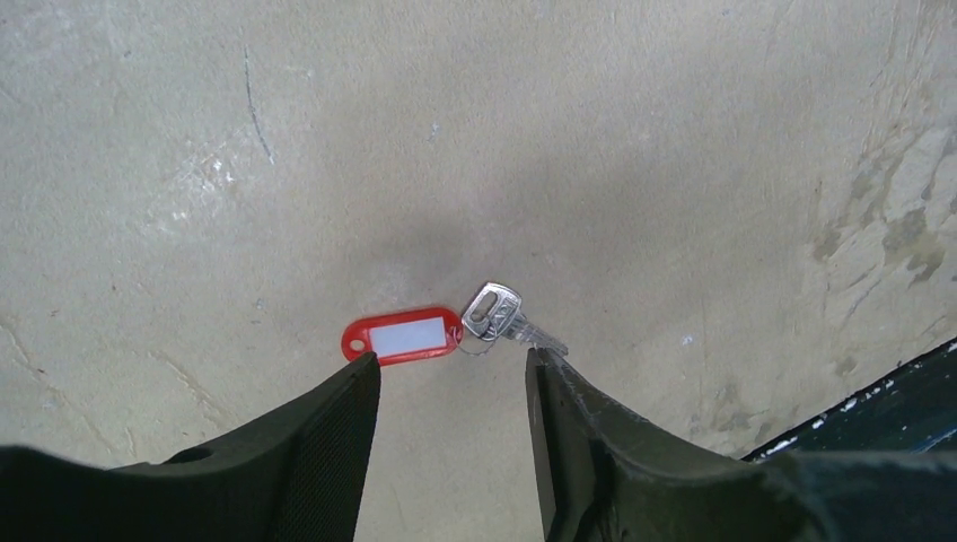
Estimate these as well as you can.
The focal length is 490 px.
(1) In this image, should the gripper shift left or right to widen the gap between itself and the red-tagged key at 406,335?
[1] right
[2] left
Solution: 1
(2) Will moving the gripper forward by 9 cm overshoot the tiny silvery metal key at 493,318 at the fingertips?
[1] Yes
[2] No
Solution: 1
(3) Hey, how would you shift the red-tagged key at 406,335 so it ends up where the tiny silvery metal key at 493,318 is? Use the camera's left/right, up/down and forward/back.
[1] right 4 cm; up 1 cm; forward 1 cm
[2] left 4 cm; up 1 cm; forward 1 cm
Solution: 1
